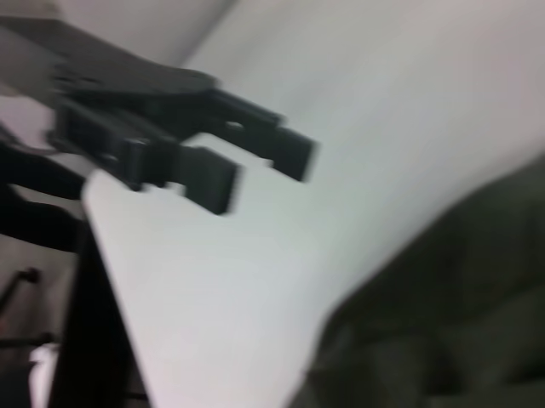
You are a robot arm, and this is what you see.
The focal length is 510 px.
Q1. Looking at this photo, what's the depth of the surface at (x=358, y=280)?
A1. The range from the camera to the surface at (x=358, y=280) is 0.379 meters.

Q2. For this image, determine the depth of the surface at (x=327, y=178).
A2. The depth of the surface at (x=327, y=178) is 0.443 meters.

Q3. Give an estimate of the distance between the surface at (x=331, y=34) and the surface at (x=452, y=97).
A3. From the surface at (x=331, y=34) to the surface at (x=452, y=97) it is 0.174 meters.

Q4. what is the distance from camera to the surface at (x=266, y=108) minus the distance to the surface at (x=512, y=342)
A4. The difference in camera distance, the surface at (x=266, y=108) minus the surface at (x=512, y=342), is 0.257 meters.

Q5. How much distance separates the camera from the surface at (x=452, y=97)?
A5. Seen from the camera, the surface at (x=452, y=97) lies at a depth of 0.401 meters.

